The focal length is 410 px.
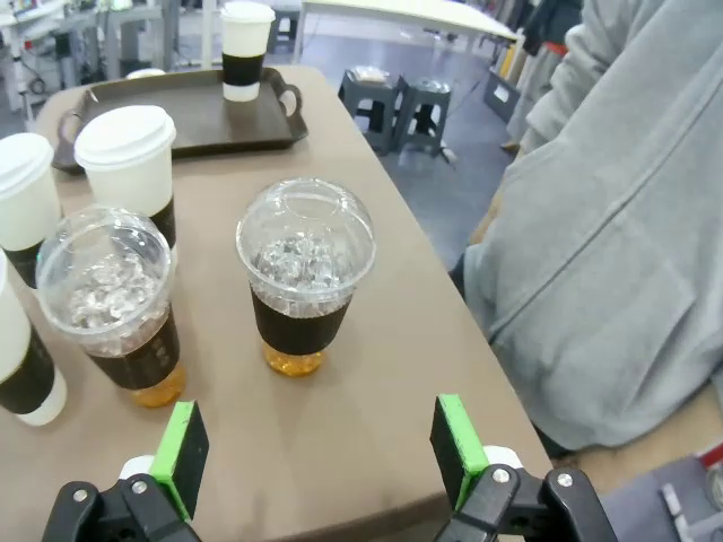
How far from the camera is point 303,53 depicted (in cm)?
322.3

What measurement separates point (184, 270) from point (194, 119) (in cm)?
33.0

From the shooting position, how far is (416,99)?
209.5cm

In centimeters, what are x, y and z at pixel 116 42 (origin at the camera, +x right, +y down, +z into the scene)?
(-133.7, -130.5, 166.8)

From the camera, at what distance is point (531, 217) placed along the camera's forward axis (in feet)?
1.306

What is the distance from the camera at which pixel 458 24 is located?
163.4 cm

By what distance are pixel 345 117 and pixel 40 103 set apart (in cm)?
262.8

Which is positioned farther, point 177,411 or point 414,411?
point 414,411

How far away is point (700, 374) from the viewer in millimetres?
283

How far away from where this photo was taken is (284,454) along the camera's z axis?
1.001 ft

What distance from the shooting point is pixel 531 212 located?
39.8cm

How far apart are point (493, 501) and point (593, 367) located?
0.344 metres

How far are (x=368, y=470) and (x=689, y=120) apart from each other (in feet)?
1.276

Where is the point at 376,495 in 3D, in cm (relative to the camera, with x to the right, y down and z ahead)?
(1.2, 17.1, 29.6)

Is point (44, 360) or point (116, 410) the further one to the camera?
point (116, 410)

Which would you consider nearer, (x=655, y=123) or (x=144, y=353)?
(x=144, y=353)

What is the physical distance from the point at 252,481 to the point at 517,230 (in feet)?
1.166

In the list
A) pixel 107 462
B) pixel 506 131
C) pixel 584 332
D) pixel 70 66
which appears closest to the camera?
pixel 107 462

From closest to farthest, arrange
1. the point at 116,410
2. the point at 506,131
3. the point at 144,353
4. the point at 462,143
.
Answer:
the point at 144,353 < the point at 116,410 < the point at 462,143 < the point at 506,131

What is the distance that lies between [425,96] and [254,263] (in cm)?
215.1

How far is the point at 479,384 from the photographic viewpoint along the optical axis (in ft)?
1.251

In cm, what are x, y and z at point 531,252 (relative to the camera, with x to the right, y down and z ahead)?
(17.8, -3.0, 40.3)

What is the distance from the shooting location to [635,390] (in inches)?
12.46
